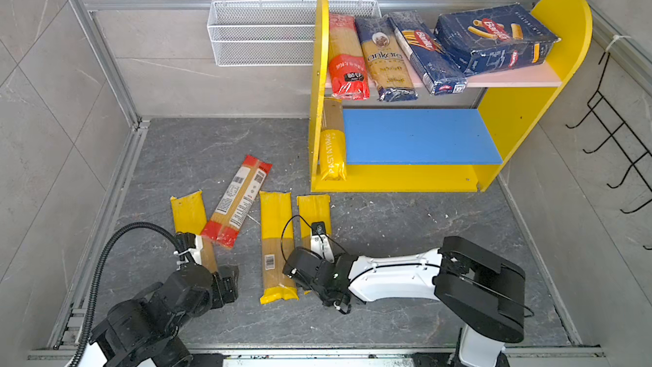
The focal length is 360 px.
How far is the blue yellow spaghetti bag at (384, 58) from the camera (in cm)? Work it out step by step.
Opposite edges: (366, 64), (402, 52)
Actual size ≈ 8.2 cm
Apparent size = √((402 − 366)² + (64 − 52)²) = 38 px
Distance = focal length × actual size / apparent size = 360 × 8.2 / 38 = 77.7 cm
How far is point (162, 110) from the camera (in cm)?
124.3
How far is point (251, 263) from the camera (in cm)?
90.5
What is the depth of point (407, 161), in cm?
93.5
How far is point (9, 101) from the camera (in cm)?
72.0
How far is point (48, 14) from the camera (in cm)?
83.1
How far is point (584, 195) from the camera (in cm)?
83.2
